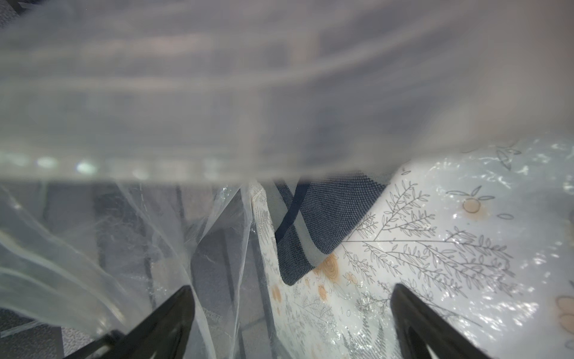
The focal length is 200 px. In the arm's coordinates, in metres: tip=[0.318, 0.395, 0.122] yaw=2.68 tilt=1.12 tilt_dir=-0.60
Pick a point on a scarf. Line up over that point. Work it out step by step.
Scarf: pixel (323, 218)
Spot straight below the gripper: (432, 235)
Gap right in the image ≈ -0.099 m
Gap up in the image ≈ -0.032 m (measured in the arm's xy plane; from this camera angle, the point appears above the landing spot)
Image right, in the arm's axes = (cos(yaw), sin(yaw)) = (cos(2.68), sin(2.68)) = (-0.895, 0.445)
Image up, in the arm's axes = (-sin(yaw), cos(yaw)) = (-0.445, -0.895)
Move = gap right × image right + gap up × image up = -0.099 × (-0.895, 0.445) + (-0.032) × (-0.445, -0.895) = (0.103, -0.015) m
New position = tip + move = (0.318, 0.395) + (0.103, -0.015) = (0.421, 0.380) m
Distance to move = √(0.103² + (-0.015)²) = 0.104 m
Lined up before the move (within 0.02 m)? 0.104 ≥ 0.02, so no
